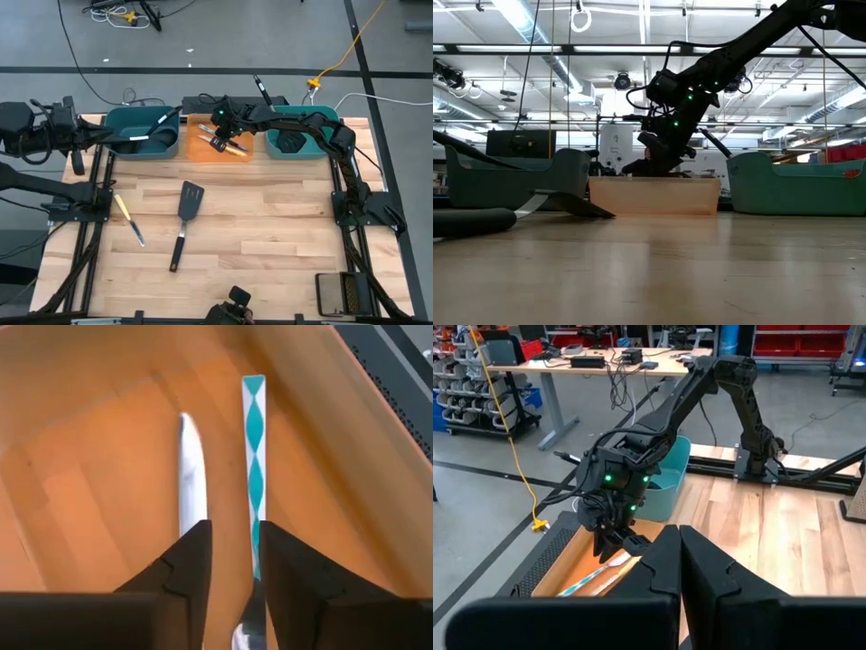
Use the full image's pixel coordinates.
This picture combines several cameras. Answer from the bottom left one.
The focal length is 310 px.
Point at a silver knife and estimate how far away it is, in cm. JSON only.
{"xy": [190, 483], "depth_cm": 17.3}
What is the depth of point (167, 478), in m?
0.182
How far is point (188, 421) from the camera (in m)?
0.184
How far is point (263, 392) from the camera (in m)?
0.187
